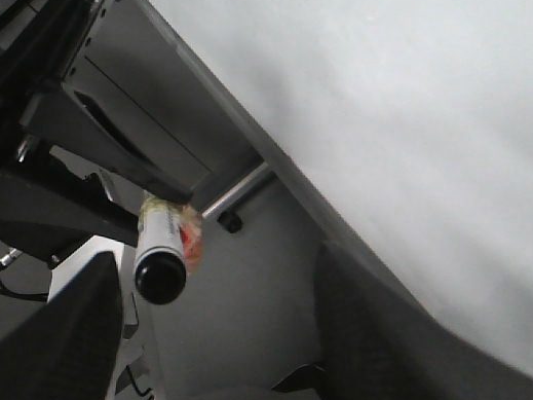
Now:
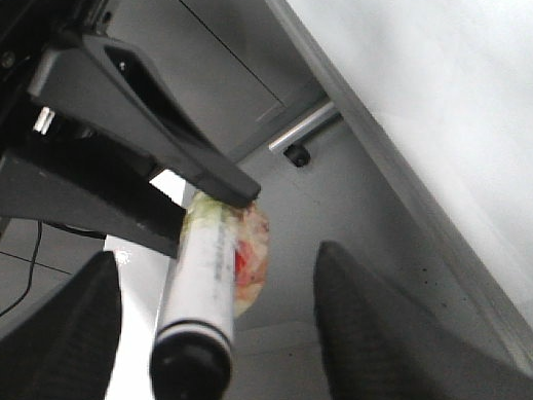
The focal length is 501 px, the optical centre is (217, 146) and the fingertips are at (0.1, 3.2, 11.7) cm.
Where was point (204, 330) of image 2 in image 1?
[169, 250]
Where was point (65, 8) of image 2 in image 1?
[40, 66]
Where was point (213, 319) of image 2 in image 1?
[173, 247]
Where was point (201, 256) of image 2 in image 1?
[158, 223]
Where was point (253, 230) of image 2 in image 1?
[190, 217]
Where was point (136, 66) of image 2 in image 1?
[95, 107]
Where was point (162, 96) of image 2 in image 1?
[117, 130]
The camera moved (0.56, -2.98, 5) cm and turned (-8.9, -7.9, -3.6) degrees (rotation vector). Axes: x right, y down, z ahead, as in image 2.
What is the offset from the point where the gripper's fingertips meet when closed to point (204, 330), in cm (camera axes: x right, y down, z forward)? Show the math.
Match in image 1: (169, 250)
Lens distortion: small
Corrected for the turn = (169, 250) rotated by (8.9, 7.9, 3.6) degrees = (235, 169)
Shift in y = 169 − 330 = -161 px
Pixels from centre = 169 − 146 = 23 px
Depth = (focal length × move down − pixels from centre × move ahead) / shift = (501 × (-2.98) − 23 × 5) / (-161) = (-1492.98 − 115) / (-161) = -1607.98 / (-161) = 10.0 cm
Right of the camera = (x − centre x) × depth / focal length = (204 − 217) × 10.0 / 501 = -0.3 cm
Down from the camera = (y − centre y) × depth / focal length = (330 − 146) × 10.0 / 501 = 3.7 cm
From the fingertips = (right, down, depth) − fingertips = (-0.3, 3.7, 10.0) − (0.1, 3.2, 11.7) = (-0.4, 0.5, -1.7) cm
Between the fingers? yes
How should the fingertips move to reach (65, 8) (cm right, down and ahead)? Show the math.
Match in image 1: (40, 66)
Lens distortion: small
Corrected for the turn = (40, 66) rotated by (8.9, 7.9, 3.6) degrees = (117, -21)
Shift in x = 117 − 65 = 52 px
Pixels from centre = 117 − 217 = -100 px
Depth = (focal length × move right − pixels from centre × move ahead) / shift = (501 × 0.56 − (-100) × 5) / 52 = (280.56 − (-500)) / 52 = 780.56 / 52 = 15.0 cm
Right of the camera = (x − centre x) × depth / focal length = (65 − 217) × 15.0 / 501 = -4.6 cm
Down from the camera = (y − centre y) × depth / focal length = (8 − 146) × 15.0 / 501 = -4.1 cm
From the fingertips = (right, down, depth) − fingertips = (-4.6, -4.1, 15.0) − (0.1, 3.2, 11.7) = (-4.7, -7.3, 3.3) cm
Between the fingers? no
